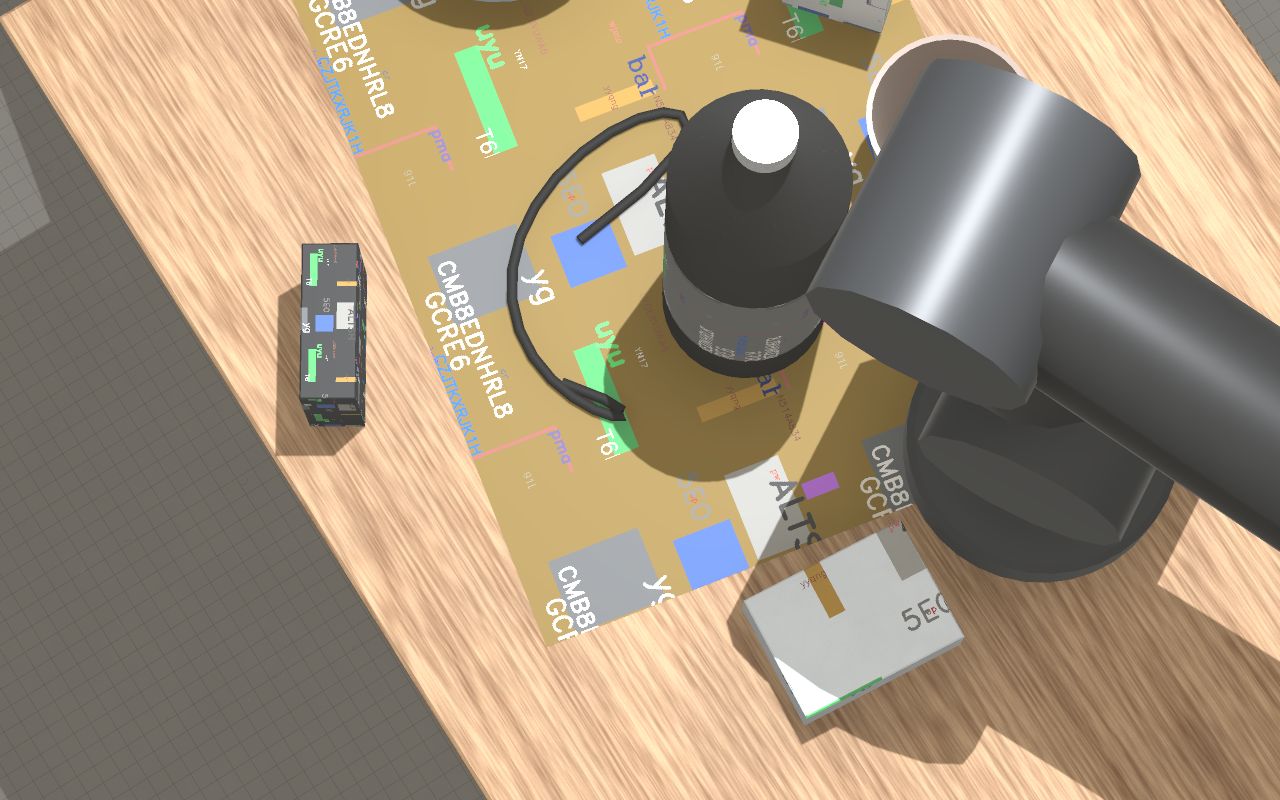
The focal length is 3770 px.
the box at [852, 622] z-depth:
6.3 ft.
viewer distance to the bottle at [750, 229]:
5.7 ft.
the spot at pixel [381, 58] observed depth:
6.7 ft.
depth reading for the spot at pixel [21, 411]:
9.1 ft.
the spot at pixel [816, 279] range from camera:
5.5 ft.
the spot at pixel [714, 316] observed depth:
6.2 ft.
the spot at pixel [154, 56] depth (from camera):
6.7 ft.
